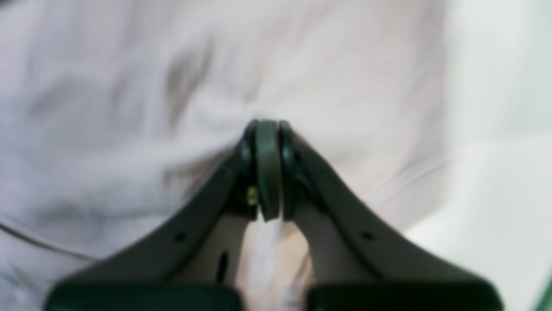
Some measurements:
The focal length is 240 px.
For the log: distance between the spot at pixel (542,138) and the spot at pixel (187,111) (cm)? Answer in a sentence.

Taking depth into account, the spot at pixel (542,138) and the spot at pixel (187,111) are 21.5 cm apart.

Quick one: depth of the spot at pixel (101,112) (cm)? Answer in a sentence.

The spot at pixel (101,112) is at a depth of 13.1 cm.

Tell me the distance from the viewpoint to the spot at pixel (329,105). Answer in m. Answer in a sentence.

Seen from the camera, the spot at pixel (329,105) lies at a depth of 0.137 m.

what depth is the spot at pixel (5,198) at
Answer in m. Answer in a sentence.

The z-distance from the camera to the spot at pixel (5,198) is 0.132 m.

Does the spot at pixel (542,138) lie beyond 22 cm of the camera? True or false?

False

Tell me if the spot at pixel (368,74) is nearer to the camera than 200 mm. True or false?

True

